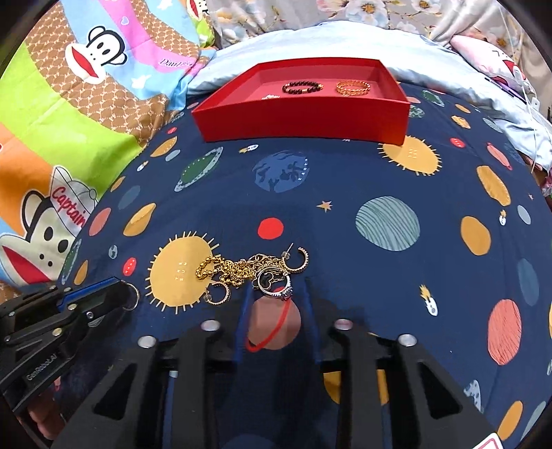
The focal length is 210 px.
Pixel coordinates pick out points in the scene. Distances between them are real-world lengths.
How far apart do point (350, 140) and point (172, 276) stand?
0.680ft

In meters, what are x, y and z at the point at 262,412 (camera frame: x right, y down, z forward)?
(-0.008, 0.102, 0.089)

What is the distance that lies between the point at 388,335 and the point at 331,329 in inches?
2.03

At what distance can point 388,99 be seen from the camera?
5.74 inches

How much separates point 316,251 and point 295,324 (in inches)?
1.97

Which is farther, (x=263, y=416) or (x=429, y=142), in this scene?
(x=429, y=142)

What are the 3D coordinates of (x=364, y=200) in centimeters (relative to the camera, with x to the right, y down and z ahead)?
(6.7, -2.5, 15.4)

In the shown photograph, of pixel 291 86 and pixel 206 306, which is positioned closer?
pixel 206 306

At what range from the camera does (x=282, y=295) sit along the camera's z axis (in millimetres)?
127

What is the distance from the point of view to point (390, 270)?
0.121 metres

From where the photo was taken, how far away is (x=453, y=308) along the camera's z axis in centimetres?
9.4

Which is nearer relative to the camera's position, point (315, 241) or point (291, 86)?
point (315, 241)

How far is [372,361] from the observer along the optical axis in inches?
2.20

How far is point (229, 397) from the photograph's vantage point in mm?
96

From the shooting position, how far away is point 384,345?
0.224 ft

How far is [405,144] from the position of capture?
0.181m

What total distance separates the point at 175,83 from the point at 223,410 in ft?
1.858
